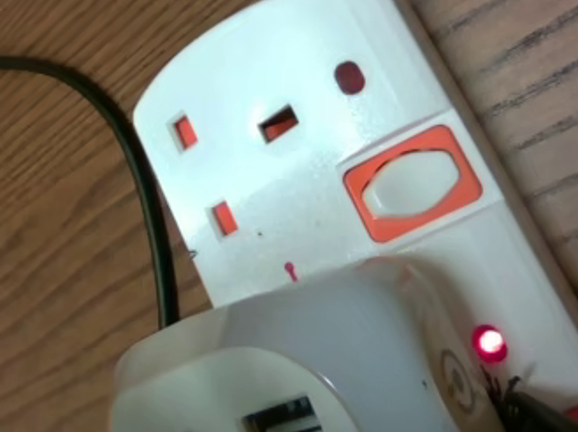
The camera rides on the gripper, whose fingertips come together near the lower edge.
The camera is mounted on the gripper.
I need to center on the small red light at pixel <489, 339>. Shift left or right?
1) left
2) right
2
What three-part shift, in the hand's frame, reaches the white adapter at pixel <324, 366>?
1.5 cm right, 1.8 cm up and 0.7 cm back.
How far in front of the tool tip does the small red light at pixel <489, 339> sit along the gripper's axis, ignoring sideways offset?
1.0 cm.
